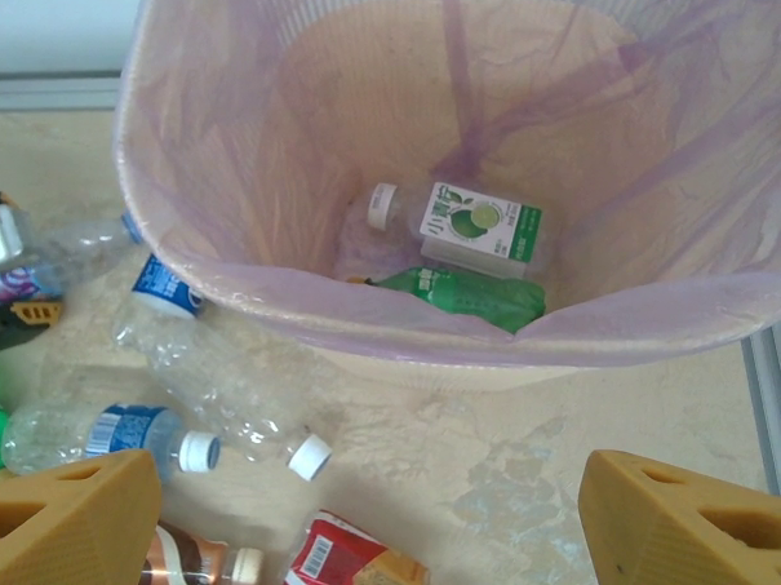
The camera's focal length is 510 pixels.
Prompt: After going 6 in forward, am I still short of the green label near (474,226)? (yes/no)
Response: yes

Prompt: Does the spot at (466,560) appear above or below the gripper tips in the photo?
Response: below

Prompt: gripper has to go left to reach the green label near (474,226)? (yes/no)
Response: no

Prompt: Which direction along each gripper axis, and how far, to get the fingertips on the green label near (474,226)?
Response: 3.4 in right, then 2.8 in down, then 13.2 in forward

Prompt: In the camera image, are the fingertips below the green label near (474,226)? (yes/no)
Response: yes

